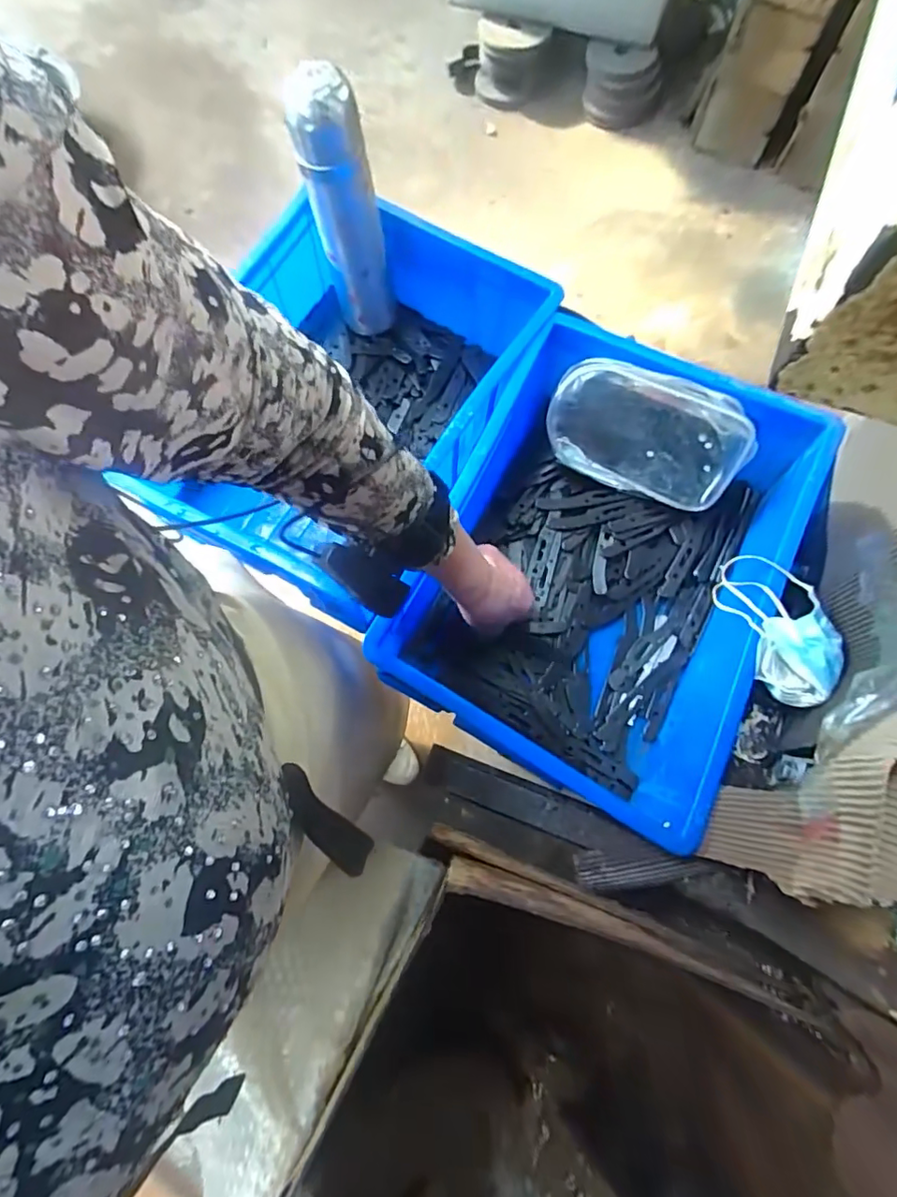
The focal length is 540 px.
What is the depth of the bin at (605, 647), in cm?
53.6
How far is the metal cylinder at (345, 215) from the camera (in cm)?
54.3
